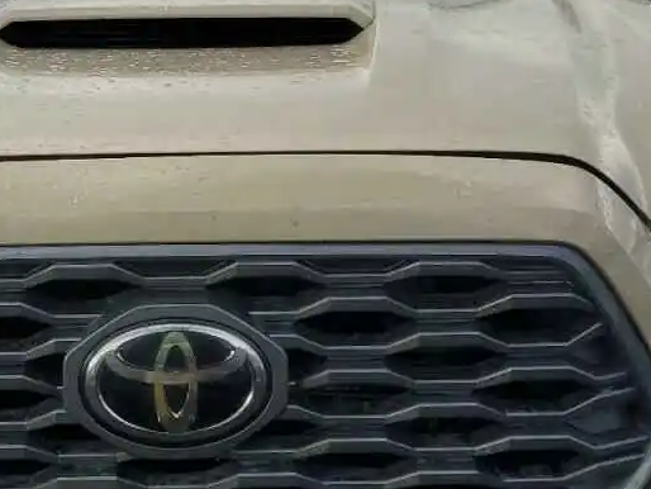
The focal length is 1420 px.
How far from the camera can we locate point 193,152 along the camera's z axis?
1.77m

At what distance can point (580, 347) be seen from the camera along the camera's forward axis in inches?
71.4

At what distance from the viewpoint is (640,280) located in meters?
1.82

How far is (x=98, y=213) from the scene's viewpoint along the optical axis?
171cm

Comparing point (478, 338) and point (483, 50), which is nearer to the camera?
point (478, 338)

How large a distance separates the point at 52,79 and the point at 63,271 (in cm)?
40

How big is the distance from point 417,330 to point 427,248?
103 mm

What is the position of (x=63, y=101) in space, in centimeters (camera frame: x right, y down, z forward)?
(-35, -19, 189)

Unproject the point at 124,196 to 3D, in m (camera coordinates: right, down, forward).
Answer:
(-0.24, -0.06, 1.72)

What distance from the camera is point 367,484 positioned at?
1.80m

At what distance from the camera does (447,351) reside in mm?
1789

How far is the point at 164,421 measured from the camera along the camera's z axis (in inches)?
68.1

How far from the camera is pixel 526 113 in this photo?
1944mm

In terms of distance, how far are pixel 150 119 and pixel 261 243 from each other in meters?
0.25

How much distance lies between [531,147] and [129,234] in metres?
0.53

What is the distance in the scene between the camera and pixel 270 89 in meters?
1.95

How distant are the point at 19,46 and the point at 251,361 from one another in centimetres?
75

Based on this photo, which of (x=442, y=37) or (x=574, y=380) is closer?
(x=574, y=380)

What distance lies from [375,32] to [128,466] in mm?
824

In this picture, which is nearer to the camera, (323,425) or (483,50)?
(323,425)

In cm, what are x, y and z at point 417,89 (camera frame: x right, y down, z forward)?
(13, -21, 198)
